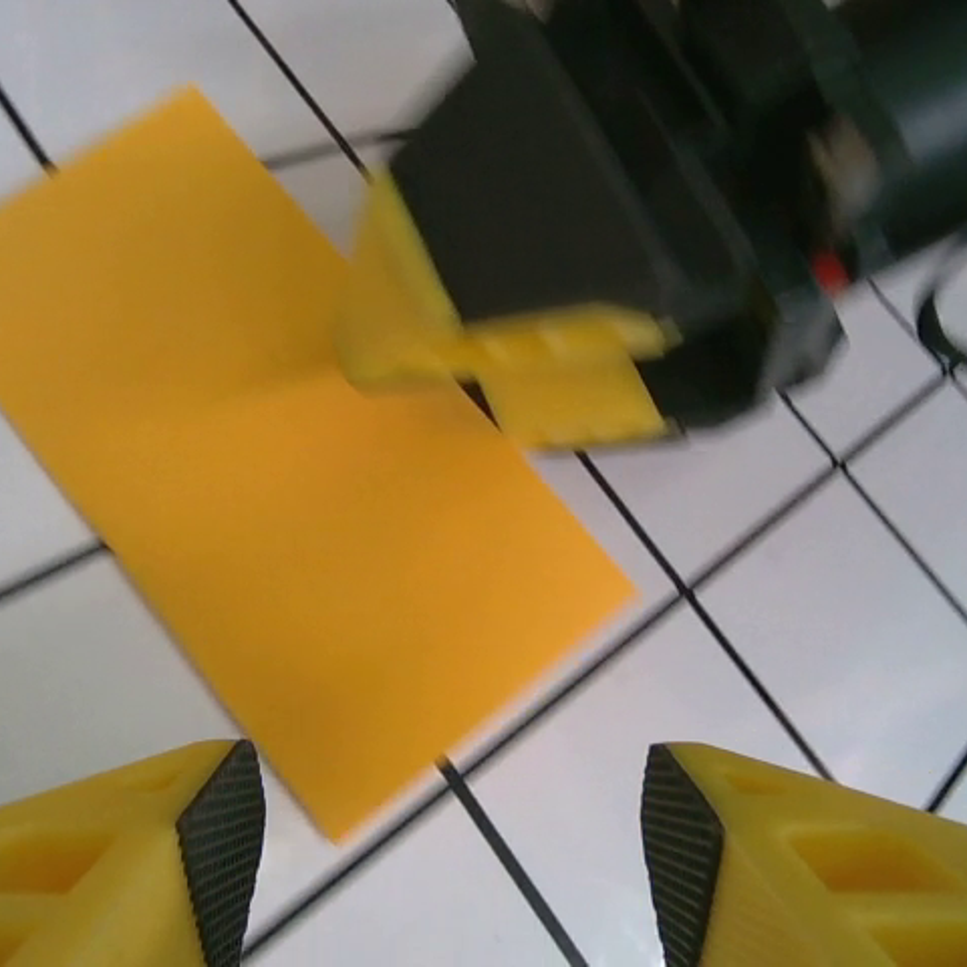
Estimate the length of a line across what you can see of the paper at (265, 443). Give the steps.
Physical size ≈ 20.3 cm
Endpoints: (52, 177), (486, 720)
Apparent size = √((486 - 52)² + (720 - 177)²) = 695 px
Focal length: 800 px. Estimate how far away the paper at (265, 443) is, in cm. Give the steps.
Depth = focal length · physical size / apparent size = 800 · 20.3 / 695 = 23.4 cm
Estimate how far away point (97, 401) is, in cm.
21.6
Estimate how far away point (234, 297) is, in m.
0.23
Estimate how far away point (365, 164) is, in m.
0.29
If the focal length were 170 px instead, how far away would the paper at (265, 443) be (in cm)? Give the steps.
Depth = focal length · physical size / apparent size = 170 · 20.3 / 695 = 5.0 cm
